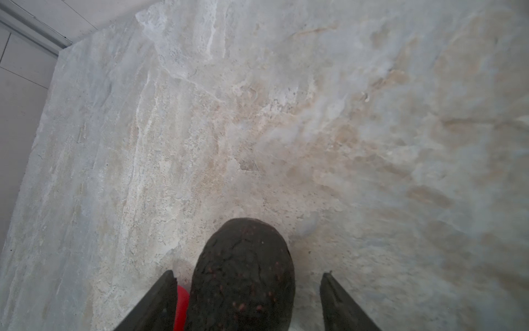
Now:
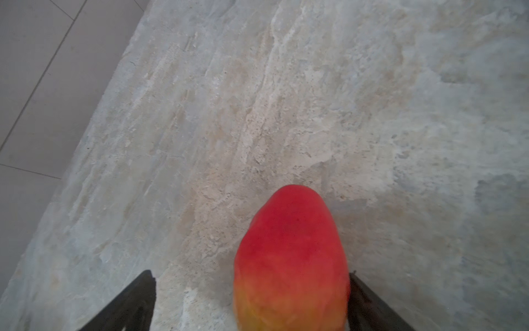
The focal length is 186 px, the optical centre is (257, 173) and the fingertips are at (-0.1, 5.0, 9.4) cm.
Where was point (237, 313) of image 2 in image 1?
out of view
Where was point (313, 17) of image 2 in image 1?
[163, 108]
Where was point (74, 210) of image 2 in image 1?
[5, 316]
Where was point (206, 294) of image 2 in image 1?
out of view
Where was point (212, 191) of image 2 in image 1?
[103, 284]
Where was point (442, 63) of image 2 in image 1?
[240, 152]
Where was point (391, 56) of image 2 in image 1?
[211, 146]
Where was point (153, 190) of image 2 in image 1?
[62, 288]
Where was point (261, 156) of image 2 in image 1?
[134, 247]
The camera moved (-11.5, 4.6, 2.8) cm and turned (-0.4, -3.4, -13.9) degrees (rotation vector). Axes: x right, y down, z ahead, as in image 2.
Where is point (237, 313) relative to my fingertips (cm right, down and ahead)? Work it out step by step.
Same point in image 1: out of view, so can't triangulate
Estimated depth ≈ 7.8 cm
Right of the camera ≈ -0.8 cm
Down from the camera ≈ 5.5 cm
From the fingertips = (right, down, depth) − fingertips = (-0.8, 5.5, 7.8) − (-0.1, 5.0, 9.4) = (-0.7, 0.5, -1.6) cm
Would the fingertips close on that exact spot? yes
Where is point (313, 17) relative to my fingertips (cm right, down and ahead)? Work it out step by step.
Same point in image 1: (163, 108)
Lens distortion: small
Corrected for the turn = (163, 108) rotated by (0.4, 3.4, 13.9) degrees = (194, 89)
Shift in x = 194 − 313 = -119 px
Pixels from centre = 194 − 257 = -63 px
Depth = (focal length × move right − pixels from centre × move ahead) / shift = (186 × (-11.5) − (-63) × 2.8) / (-119) = (-2139 − (-176.4)) / (-119) = -1962.6 / (-119) = 16.5 cm
Right of the camera ≈ 5.0 cm
Down from the camera ≈ -13.0 cm
From the fingertips = (right, down, depth) − fingertips = (5.0, -13.0, 16.5) − (-0.1, 5.0, 9.4) = (5.1, -18.0, 7.1) cm
Would the fingertips close on that exact spot? no
